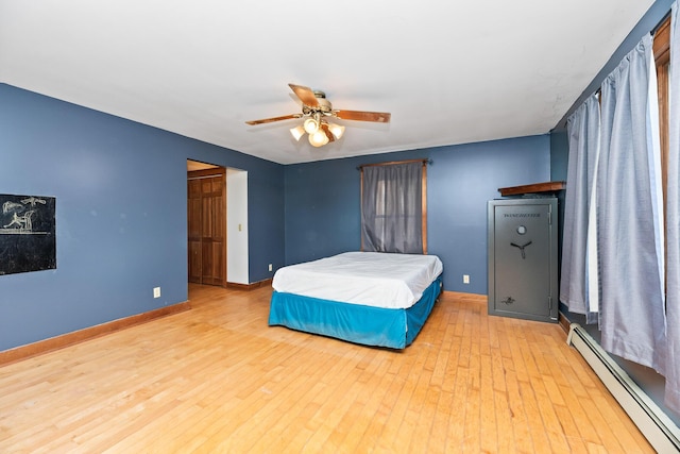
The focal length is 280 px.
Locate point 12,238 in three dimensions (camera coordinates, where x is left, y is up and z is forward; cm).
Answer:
(288, -10, 247)

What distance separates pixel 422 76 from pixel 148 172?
3328 millimetres

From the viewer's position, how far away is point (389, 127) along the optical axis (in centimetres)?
361

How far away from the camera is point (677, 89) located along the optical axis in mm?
1210

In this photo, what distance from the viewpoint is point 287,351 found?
265 centimetres

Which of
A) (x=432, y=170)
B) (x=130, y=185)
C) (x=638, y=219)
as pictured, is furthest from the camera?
(x=432, y=170)

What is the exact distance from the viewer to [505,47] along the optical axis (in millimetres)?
1958

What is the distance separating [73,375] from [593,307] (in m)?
4.06

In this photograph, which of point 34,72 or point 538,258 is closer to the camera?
point 34,72

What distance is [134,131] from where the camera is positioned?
3.35 m

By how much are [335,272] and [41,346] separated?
2.81 meters

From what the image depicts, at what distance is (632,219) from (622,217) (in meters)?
0.10

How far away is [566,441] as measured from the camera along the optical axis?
1.52 metres

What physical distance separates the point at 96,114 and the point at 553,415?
4770mm

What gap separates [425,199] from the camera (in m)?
4.58

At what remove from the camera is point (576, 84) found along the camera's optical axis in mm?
2508

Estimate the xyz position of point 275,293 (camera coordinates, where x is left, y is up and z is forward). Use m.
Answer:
(0.73, -0.76, 3.21)

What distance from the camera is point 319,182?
5516mm

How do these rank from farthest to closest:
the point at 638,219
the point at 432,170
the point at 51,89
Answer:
the point at 432,170 → the point at 51,89 → the point at 638,219

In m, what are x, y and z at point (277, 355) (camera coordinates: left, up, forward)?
(0.57, -1.17, 2.56)

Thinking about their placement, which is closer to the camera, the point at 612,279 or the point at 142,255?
the point at 612,279

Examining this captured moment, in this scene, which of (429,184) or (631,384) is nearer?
(631,384)

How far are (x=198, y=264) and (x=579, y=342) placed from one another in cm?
585
